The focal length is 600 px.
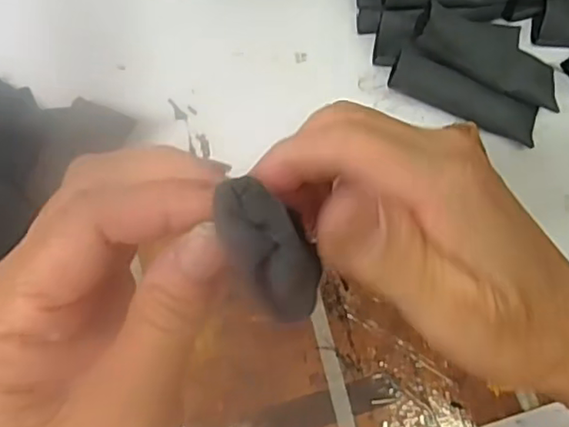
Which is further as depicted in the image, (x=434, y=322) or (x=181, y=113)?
(x=181, y=113)

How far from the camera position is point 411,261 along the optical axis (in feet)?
0.515

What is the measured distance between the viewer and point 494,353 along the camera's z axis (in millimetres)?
171

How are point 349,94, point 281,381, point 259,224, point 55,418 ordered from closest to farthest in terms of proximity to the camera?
point 259,224, point 55,418, point 281,381, point 349,94

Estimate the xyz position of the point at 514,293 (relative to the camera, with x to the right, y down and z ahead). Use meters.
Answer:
(0.062, 0.021, 0.161)

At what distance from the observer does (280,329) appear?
365 millimetres

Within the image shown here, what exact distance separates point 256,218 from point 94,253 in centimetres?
4.6

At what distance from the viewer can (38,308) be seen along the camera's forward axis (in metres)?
0.150

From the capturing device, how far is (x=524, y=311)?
0.164 metres

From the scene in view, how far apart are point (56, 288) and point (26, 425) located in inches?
1.25

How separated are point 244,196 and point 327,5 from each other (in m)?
0.336

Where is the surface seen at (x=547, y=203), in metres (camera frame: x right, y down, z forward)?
(0.178, -0.007, 0.396)

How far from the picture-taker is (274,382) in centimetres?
36.0

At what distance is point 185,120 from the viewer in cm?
41.7

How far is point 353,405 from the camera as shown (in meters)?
0.355

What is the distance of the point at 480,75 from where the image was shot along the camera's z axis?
1.250 ft

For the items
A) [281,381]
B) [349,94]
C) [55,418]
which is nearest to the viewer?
[55,418]

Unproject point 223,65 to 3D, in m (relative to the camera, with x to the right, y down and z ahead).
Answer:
(-0.044, -0.106, 0.428)

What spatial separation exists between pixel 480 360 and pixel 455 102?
10.01 inches

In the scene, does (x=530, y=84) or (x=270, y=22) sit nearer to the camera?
(x=530, y=84)

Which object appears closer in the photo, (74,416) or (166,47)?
(74,416)

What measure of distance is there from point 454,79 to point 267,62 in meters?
0.133

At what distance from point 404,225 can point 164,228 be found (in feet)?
0.202
